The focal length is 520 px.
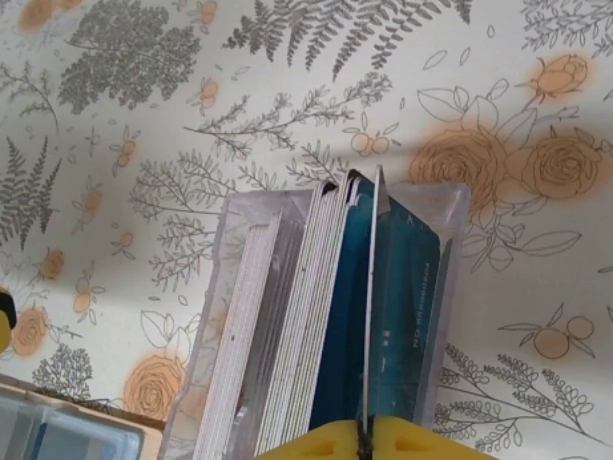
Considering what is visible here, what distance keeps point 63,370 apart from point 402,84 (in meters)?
0.23

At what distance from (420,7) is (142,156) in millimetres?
172

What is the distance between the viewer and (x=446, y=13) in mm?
237

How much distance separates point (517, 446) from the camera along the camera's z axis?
16.8 centimetres

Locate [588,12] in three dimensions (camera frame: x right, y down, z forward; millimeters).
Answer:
(115, -89, 203)

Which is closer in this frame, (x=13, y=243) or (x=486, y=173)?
(x=486, y=173)

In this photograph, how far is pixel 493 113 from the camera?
210 mm

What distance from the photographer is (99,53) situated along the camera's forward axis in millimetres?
362

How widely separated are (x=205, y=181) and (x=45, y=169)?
0.14 m

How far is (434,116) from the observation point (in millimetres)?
223

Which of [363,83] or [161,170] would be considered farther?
[161,170]

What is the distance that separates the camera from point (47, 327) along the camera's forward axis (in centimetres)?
30.2

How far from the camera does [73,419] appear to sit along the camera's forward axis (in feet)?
0.85

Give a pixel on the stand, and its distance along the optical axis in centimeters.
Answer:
[236,329], 17.5 centimeters

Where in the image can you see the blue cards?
[404, 314]

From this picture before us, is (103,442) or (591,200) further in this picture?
(103,442)

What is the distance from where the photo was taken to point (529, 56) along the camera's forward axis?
210mm

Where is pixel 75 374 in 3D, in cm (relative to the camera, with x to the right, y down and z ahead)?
(-12.1, 7.6, 28.1)

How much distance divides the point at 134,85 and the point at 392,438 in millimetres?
304
